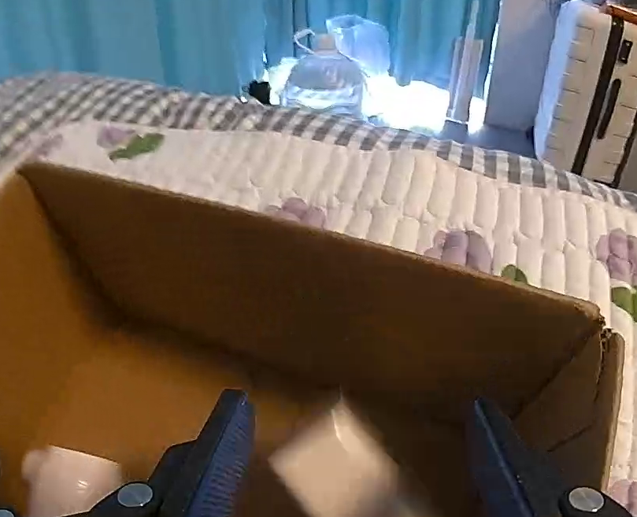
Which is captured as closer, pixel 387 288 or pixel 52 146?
pixel 387 288

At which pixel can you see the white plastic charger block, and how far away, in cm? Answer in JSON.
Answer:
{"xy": [361, 507], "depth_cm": 18.3}

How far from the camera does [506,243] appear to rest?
0.870 feet

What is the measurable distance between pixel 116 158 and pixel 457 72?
5.818 ft

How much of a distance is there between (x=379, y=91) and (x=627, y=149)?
973mm

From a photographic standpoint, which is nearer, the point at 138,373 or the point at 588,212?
the point at 138,373

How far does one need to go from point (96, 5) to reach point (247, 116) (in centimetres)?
100.1

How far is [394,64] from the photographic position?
1890mm

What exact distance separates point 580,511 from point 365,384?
0.13 metres

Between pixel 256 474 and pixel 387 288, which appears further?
pixel 256 474

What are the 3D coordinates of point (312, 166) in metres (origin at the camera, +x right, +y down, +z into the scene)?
(-0.005, -0.060, 0.316)

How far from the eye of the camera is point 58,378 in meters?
0.21

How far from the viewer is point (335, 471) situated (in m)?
0.19

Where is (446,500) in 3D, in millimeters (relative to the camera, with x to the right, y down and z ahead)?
(53, 103, 182)

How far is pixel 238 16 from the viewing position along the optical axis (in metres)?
1.66

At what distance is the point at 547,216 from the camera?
278 millimetres

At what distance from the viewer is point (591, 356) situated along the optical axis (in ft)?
0.38

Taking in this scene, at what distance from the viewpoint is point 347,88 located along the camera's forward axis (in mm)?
1356
